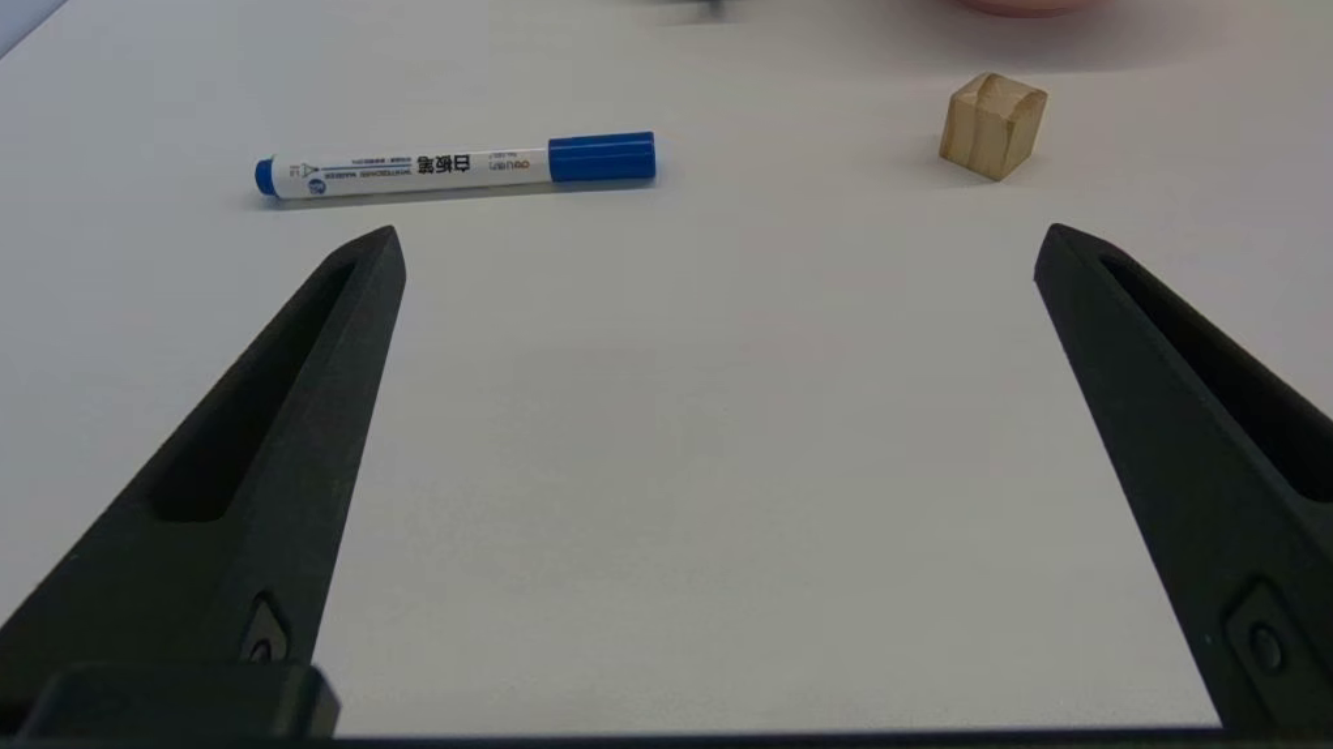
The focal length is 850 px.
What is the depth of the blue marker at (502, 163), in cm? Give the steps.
True size ≈ 14.3 cm
Edge pixels: (256, 177), (654, 155)
Apparent size = sqrt((654 - 256)^2 + (177 - 155)^2) = 399 px
Depth = focal length * true size / apparent size = 850 * 14.3 / 399 = 30.5 cm
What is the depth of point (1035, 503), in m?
0.201
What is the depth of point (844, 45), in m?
0.379
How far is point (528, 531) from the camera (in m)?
0.202
